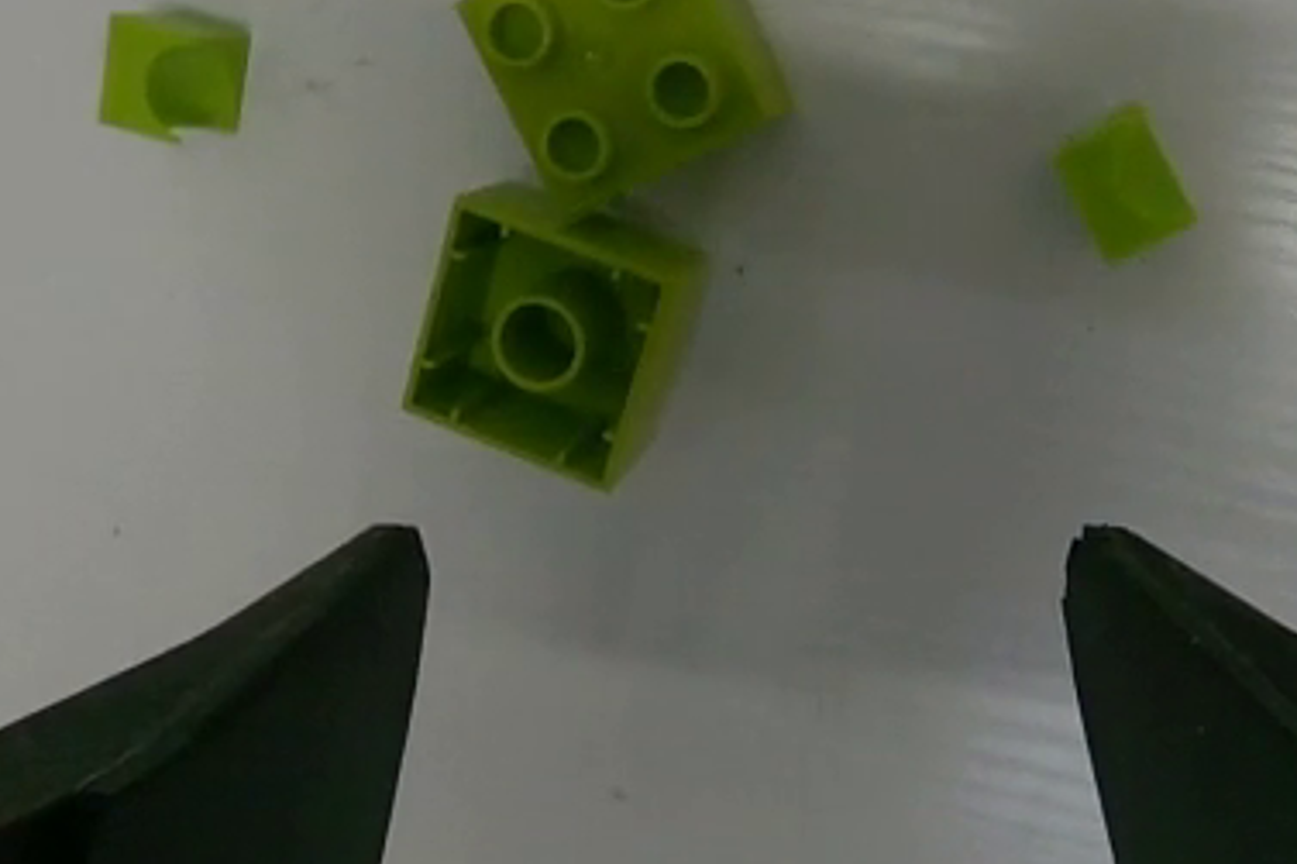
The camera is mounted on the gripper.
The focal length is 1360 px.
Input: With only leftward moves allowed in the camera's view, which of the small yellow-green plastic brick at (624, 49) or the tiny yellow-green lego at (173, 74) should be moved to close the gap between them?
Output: The small yellow-green plastic brick.
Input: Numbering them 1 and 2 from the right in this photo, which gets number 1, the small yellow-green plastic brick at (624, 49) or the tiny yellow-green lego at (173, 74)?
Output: The small yellow-green plastic brick.
